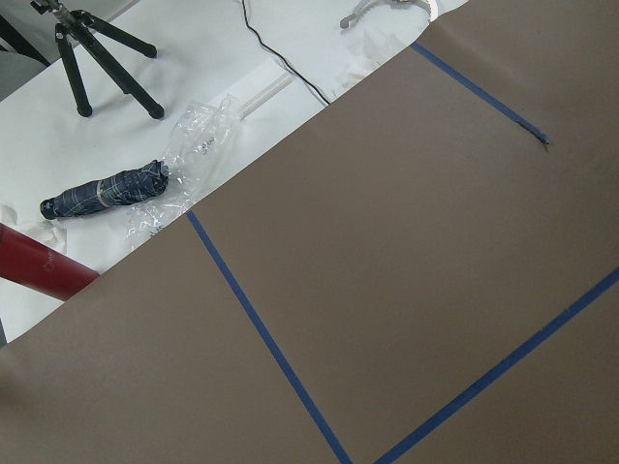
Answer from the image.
camera range to the surface at (322, 132): 62 centimeters
distant one of the surface at (588, 361), the surface at (349, 132): the surface at (349, 132)
the surface at (322, 132) / the surface at (590, 173) distance: 33 centimeters
depth at the surface at (201, 324): 55 centimeters
the surface at (590, 173) camera depth: 50 centimeters
the surface at (539, 250) z-depth: 48 centimeters
measured depth of the surface at (370, 226): 55 centimeters
est. distance the surface at (349, 132) to the surface at (539, 250): 28 centimeters
